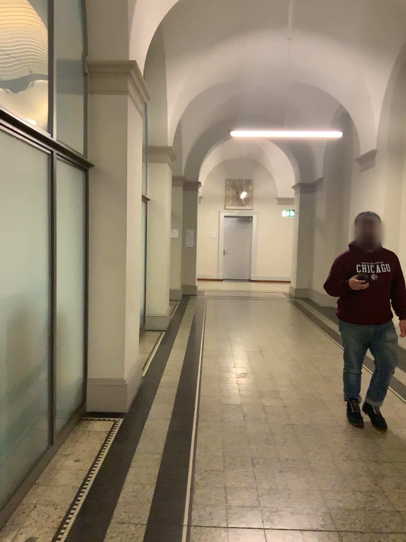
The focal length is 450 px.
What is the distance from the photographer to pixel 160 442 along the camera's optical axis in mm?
3398

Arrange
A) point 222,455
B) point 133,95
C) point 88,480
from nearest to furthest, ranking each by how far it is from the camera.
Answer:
point 88,480
point 222,455
point 133,95

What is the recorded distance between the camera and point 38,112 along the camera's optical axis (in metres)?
2.83

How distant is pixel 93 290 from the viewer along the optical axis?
3990 millimetres

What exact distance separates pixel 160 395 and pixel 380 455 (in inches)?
80.1

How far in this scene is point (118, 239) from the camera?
156 inches

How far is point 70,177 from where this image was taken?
142 inches

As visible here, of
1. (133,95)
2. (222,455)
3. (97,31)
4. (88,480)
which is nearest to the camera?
(88,480)

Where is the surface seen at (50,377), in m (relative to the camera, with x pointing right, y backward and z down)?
(-1.05, -3.11, 0.77)

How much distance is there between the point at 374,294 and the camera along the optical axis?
12.3 feet

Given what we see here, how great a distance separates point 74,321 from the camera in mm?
3969

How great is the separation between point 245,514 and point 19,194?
7.29ft

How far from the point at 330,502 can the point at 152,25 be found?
4.27 meters

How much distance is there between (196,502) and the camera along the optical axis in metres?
2.65

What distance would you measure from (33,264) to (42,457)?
136 cm

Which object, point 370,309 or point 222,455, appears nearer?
point 222,455

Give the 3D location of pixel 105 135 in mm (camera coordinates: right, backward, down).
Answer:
(-836, -3893, -1122)

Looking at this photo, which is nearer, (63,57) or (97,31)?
(63,57)

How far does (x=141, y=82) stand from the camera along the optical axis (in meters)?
4.40

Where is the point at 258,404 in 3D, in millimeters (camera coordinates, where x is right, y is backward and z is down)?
(523, -4211, 1305)

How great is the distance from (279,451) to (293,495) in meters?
0.57

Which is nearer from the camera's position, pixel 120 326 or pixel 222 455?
pixel 222 455

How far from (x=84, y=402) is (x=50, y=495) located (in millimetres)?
1407
